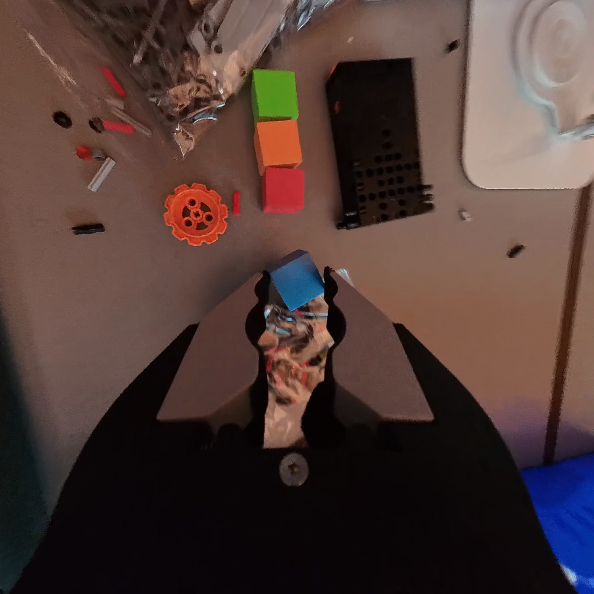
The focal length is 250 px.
Which object lies further away from the lens, the surface at (102, 154) or the surface at (174, 377)? Answer: The surface at (102, 154) is the farther one.
How far does the camera sit from the surface at (349, 245)? Answer: Roughly 20.9 centimeters.
distance the surface at (241, 289) and the surface at (536, 202) Answer: approx 31.2 centimeters
camera to the surface at (241, 289) distance pls Answer: 11.3 centimeters.
